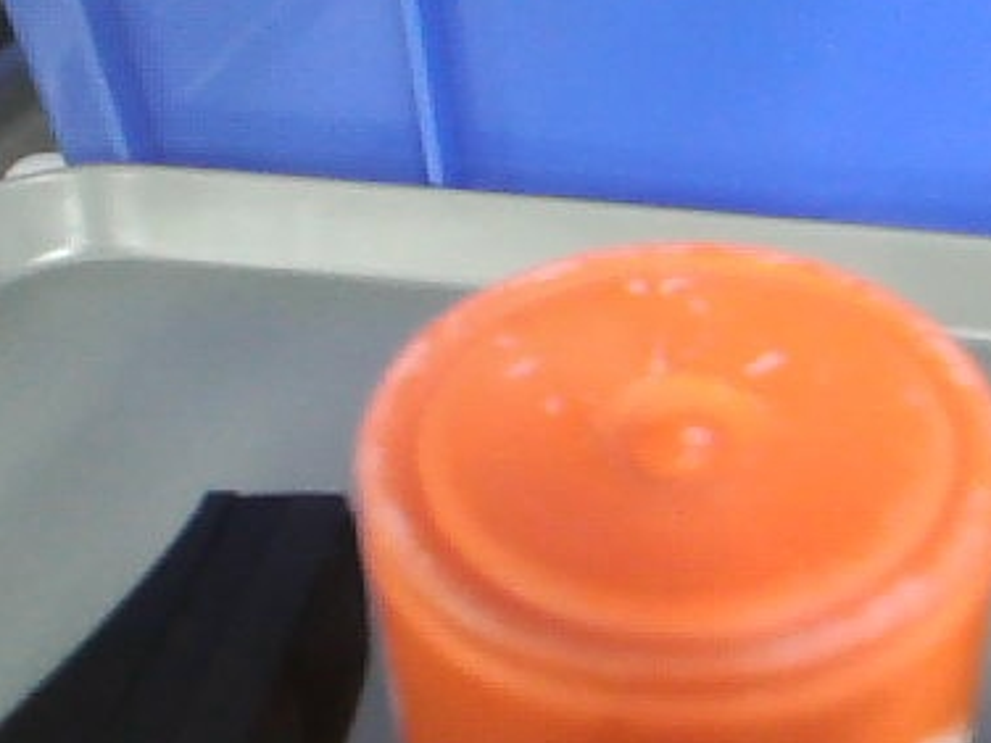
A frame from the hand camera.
Operator: Say which of the small orange cylindrical capacitor and the shallow silver tray is closer to the gripper's fingertips. Tell me briefly.
Robot: The small orange cylindrical capacitor.
